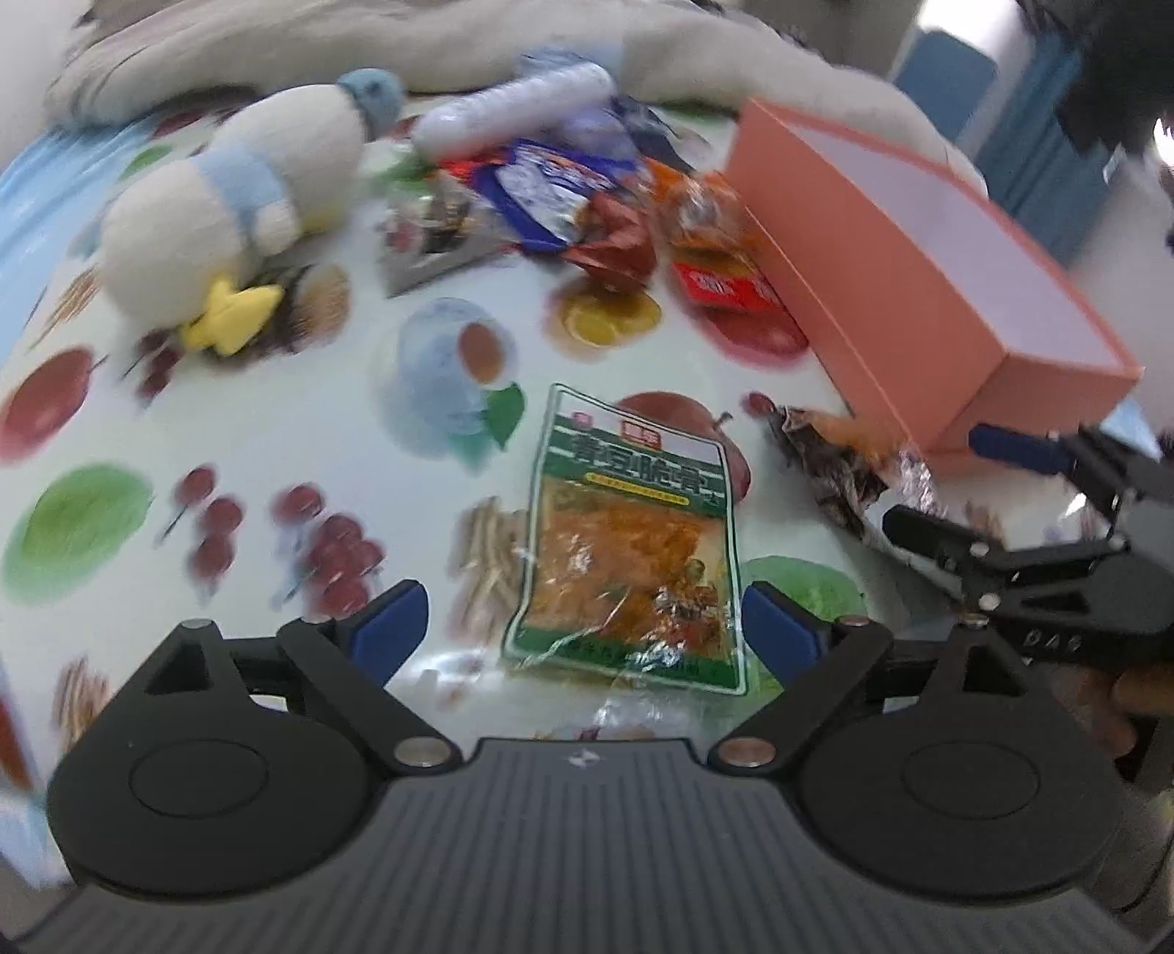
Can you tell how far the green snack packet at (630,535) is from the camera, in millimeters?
From the viewpoint of this photo, the green snack packet at (630,535) is 244 mm away.
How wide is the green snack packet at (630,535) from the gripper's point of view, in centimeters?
The real-world width of the green snack packet at (630,535) is close to 9.8 cm.
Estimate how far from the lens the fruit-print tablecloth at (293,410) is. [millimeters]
The distance between the lens and the fruit-print tablecloth at (293,410) is 258 mm.
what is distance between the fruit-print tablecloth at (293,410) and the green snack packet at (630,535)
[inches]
The distance of the fruit-print tablecloth at (293,410) from the green snack packet at (630,535) is about 7.2 in.
